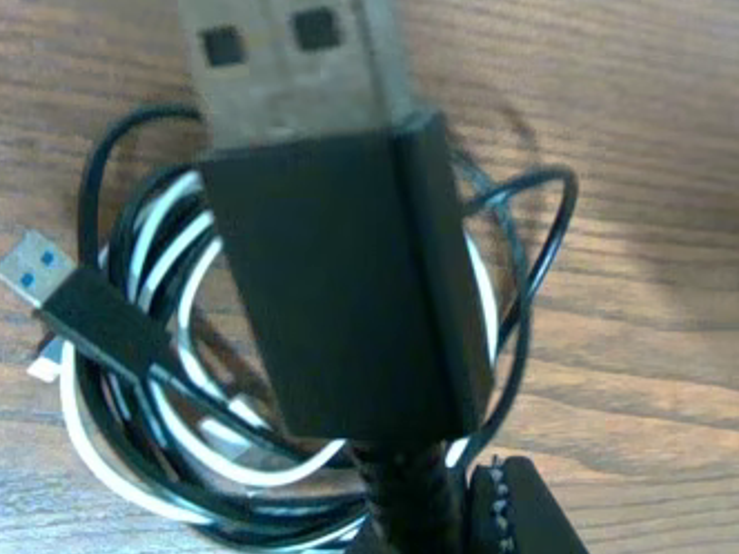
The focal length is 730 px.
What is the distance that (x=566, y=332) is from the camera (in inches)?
9.61

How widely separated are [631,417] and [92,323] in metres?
0.18

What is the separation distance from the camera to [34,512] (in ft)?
0.65

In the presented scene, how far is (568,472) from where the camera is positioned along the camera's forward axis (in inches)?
9.43

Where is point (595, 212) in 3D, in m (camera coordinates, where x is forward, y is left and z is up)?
(0.252, -0.081, 0.023)

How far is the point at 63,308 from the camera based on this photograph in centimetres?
17.1

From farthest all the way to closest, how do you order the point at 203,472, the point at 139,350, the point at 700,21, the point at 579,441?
the point at 700,21 → the point at 579,441 → the point at 203,472 → the point at 139,350

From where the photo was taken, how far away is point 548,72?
252 millimetres

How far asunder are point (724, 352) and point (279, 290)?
0.818ft

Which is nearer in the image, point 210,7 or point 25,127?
point 210,7

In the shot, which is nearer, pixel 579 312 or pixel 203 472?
pixel 203 472

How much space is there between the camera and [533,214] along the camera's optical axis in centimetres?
24.5

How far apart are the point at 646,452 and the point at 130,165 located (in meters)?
0.19

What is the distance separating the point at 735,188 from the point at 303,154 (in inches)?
10.44

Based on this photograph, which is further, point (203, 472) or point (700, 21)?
point (700, 21)

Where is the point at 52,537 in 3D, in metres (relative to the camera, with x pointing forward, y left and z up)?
(0.200, 0.080, -0.066)

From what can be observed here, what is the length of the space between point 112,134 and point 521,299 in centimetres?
13.3

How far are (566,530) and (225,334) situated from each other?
15.6cm

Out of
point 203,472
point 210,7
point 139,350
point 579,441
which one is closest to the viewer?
point 210,7

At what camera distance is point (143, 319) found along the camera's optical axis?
182mm

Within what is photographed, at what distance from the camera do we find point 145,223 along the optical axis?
19.7cm

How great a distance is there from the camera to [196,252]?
201 mm

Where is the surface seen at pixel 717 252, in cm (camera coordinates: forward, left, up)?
(26.5, -13.5, 0.9)
